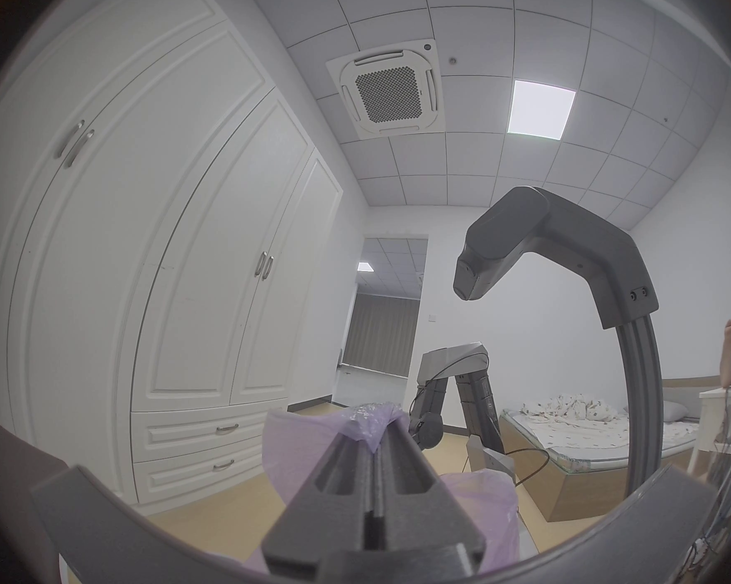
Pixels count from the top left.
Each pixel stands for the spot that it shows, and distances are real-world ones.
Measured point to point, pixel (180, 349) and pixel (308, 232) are 0.8 m apart.
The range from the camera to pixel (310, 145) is 1.0 m.
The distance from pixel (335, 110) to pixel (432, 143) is 1.0 m.
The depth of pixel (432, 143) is 1.9 m.
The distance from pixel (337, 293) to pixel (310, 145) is 1.8 m.
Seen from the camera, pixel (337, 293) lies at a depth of 2.7 m.
